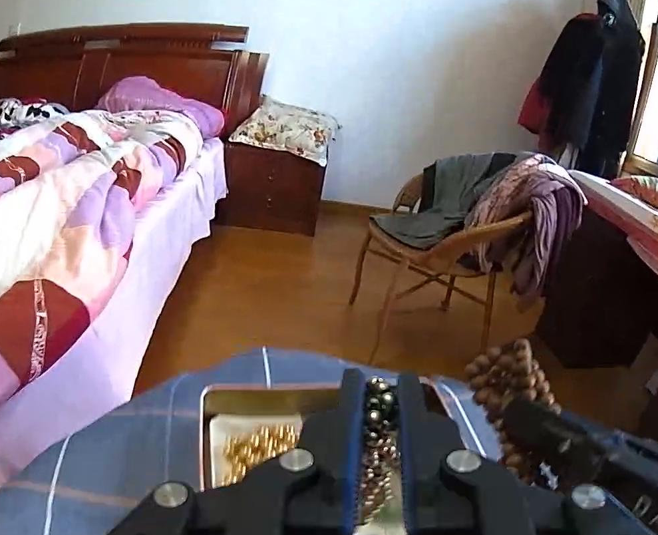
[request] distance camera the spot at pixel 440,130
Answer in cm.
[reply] 230.2 cm
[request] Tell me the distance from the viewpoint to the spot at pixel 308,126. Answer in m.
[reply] 2.008 m
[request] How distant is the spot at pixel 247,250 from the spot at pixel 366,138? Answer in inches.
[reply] 38.4 in
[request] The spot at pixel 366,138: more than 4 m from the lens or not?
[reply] no
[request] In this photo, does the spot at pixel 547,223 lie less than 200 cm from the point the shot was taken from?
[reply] yes
